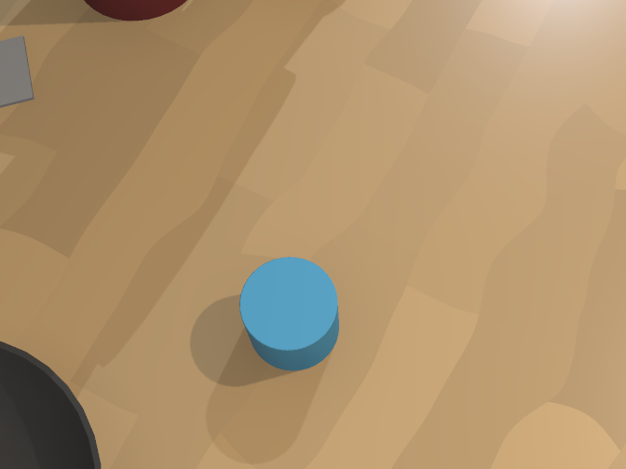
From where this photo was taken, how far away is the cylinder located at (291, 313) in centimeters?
44.3 cm
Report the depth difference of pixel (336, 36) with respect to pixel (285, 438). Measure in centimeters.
9.2 cm
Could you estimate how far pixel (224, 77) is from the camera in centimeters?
54.5 cm
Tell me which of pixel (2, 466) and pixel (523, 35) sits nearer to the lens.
pixel (2, 466)
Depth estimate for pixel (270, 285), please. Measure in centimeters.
44.9 cm
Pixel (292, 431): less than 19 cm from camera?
no
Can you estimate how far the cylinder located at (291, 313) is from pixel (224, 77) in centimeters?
17.3 cm
